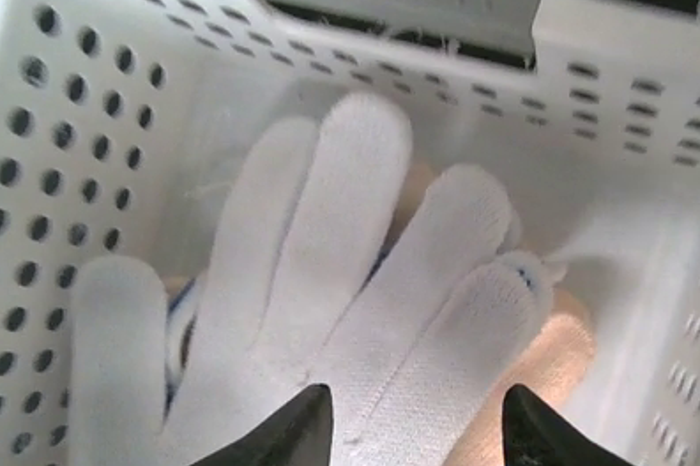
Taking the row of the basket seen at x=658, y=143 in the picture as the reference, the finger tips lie below it.
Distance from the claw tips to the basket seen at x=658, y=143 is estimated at 105 mm.
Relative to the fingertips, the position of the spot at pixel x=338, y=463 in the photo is lower.
